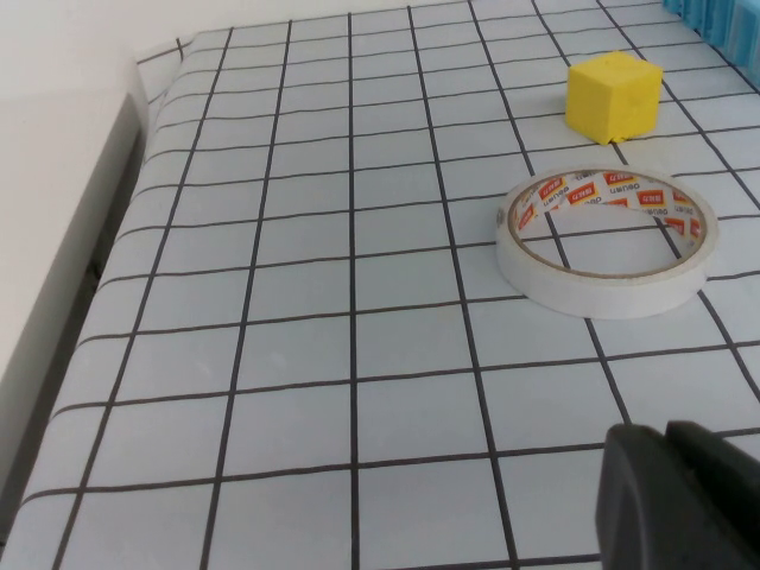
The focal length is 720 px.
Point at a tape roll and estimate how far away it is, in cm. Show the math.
Location: (582, 293)
Edge pixels: (496, 236), (714, 248)
Apparent size = √((714 - 496)² + (248 - 236)²) = 218 px
Real size ≈ 9.4 cm
Depth = focal length × real size / apparent size = 720 × 9.4 / 218 = 31.0 cm
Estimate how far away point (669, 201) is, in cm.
35.5
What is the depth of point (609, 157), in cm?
41.6
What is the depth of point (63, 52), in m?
0.639
